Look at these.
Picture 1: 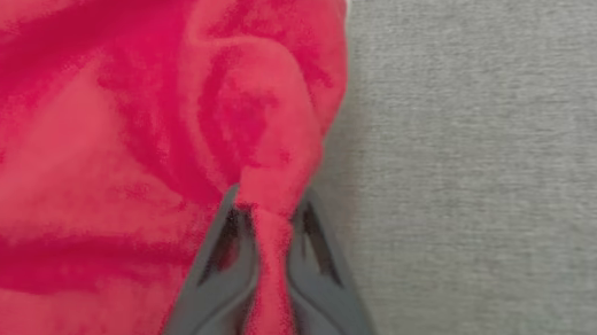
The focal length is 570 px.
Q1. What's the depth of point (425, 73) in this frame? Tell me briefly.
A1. Somewhere near 17.2 cm.

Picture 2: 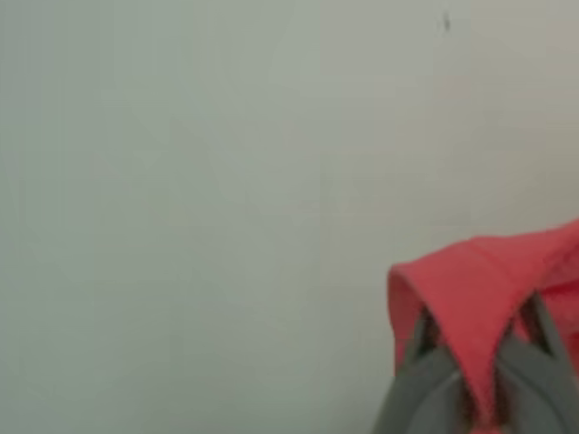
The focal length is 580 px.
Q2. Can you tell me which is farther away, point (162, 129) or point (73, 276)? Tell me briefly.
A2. That's point (73, 276).

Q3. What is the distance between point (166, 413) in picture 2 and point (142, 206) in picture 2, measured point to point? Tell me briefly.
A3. Roughly 19.1 cm in a straight line.

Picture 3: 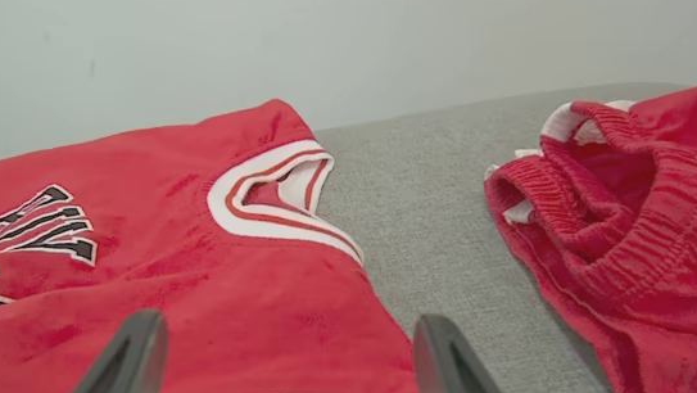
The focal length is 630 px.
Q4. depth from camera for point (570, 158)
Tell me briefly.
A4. Somewhere near 27.4 cm.

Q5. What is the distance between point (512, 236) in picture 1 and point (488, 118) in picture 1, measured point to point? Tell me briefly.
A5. Somewhere around 3.6 cm.

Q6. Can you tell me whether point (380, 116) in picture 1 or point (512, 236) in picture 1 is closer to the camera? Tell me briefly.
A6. point (512, 236) in picture 1

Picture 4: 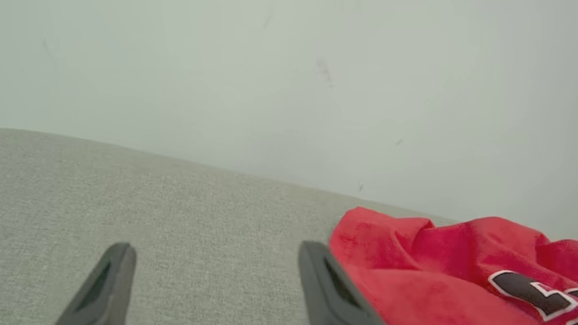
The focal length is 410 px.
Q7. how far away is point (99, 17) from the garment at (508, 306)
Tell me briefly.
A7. About 58.3 cm.

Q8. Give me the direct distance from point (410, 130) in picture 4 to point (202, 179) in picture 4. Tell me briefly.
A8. My estimate is 43.8 cm.

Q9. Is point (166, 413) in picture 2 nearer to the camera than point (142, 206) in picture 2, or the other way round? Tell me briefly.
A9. Point (142, 206) in picture 2 is nearer.

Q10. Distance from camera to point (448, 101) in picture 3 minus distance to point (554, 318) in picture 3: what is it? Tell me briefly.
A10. 49.6 cm behind.

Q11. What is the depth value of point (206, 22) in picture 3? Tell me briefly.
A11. 63.0 cm or so.

